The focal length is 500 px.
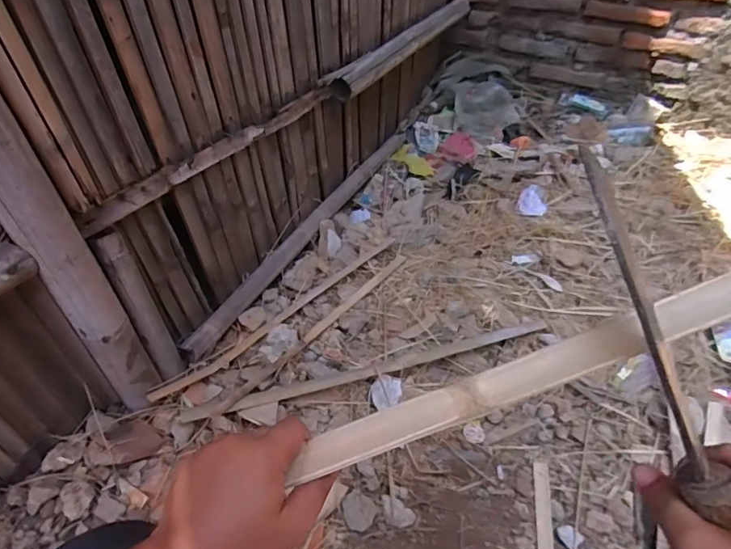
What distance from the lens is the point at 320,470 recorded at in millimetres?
354

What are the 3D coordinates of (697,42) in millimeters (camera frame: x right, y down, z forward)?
(869, -615, 1457)

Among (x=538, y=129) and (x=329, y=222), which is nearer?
(x=329, y=222)

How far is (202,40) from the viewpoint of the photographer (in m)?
0.796

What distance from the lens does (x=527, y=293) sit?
1107 mm

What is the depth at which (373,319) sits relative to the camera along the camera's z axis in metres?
1.059

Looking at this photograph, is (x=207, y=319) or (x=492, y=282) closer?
(x=207, y=319)

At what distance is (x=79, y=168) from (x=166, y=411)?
447 millimetres

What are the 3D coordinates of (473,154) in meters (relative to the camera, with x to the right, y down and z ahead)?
(0.299, -0.341, 1.471)

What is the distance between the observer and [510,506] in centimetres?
83.1

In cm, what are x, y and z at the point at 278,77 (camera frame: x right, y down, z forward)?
(-17.5, -39.1, 98.2)

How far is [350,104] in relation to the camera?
1.254 metres

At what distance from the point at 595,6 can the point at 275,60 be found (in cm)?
105.2

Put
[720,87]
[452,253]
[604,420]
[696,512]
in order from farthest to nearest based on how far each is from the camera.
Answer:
[720,87] > [452,253] > [604,420] > [696,512]

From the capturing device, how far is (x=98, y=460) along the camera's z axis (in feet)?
2.580

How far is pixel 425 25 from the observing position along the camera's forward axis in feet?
4.692

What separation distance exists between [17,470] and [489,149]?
1348 mm

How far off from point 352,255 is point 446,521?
592mm

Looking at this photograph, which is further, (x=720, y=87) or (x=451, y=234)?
(x=720, y=87)

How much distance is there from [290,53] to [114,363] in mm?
680

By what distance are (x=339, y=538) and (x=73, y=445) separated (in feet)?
1.539

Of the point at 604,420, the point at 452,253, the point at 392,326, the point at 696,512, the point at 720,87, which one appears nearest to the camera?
the point at 696,512

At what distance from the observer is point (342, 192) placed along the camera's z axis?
4.297ft
